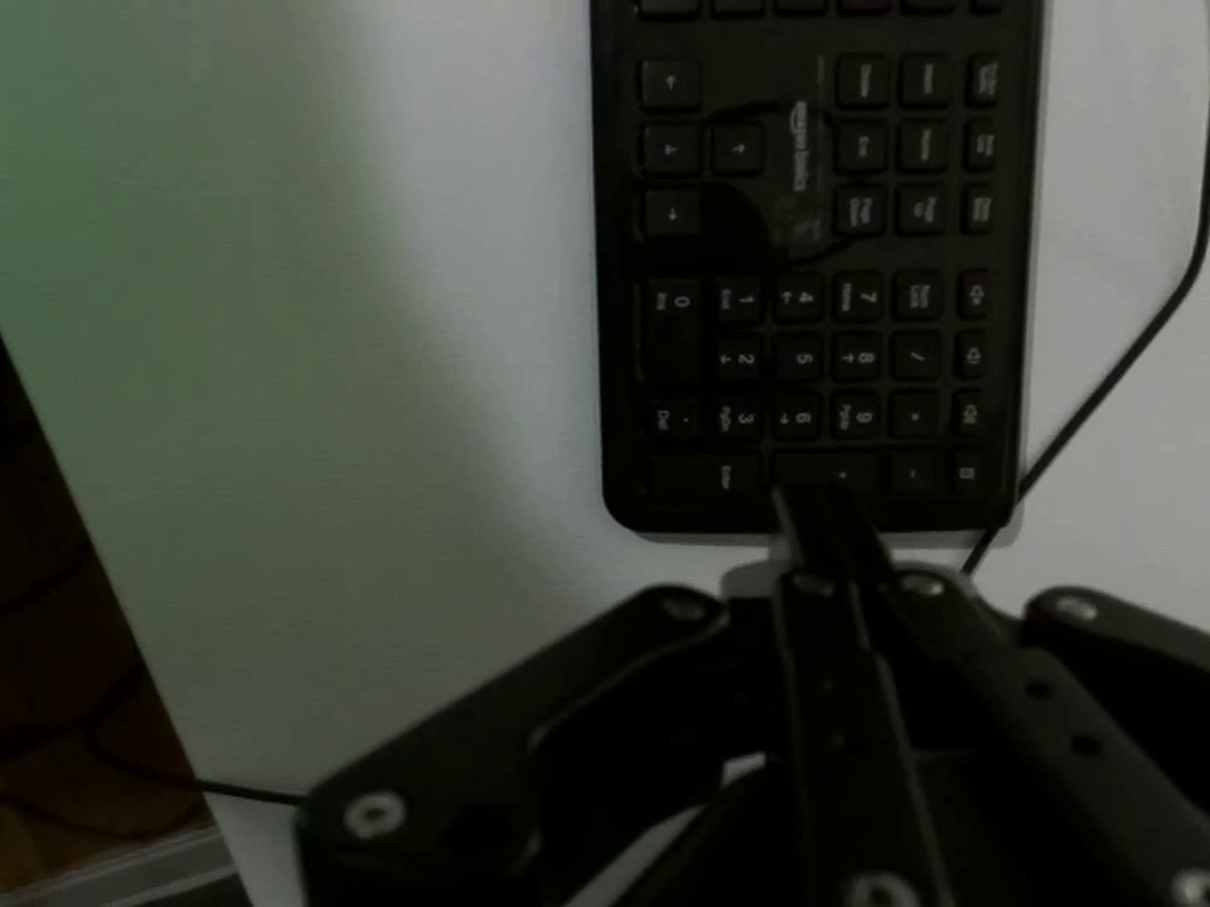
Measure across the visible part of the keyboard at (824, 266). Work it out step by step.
Physical span ≈ 13.6 cm
Opposite edges: (598, 266), (1029, 266)
Apparent span = 1029 − 598 = 431 px
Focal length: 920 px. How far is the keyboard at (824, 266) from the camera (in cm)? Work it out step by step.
Depth = focal length × physical span ÷ apparent span = 920 × 13.6 ÷ 431 = 29.0 cm
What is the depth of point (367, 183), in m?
0.290
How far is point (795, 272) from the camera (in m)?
0.288
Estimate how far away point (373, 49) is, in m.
0.283
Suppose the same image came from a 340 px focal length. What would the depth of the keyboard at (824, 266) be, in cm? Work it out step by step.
Depth = focal length × physical span ÷ apparent span = 340 × 13.6 ÷ 431 = 10.7 cm
